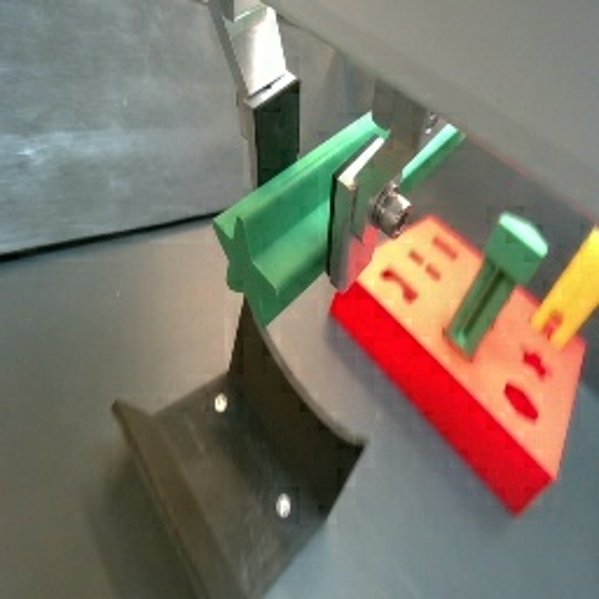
more distant of the point at <253, 256> / the point at <125, 249>	the point at <125, 249>
the point at <527, 326> to the point at <253, 256> dist	42.9 centimeters
the point at <216, 506> distance to camera	24.2 centimeters
the point at <576, 139>/the point at <527, 326> closer to camera	the point at <576, 139>
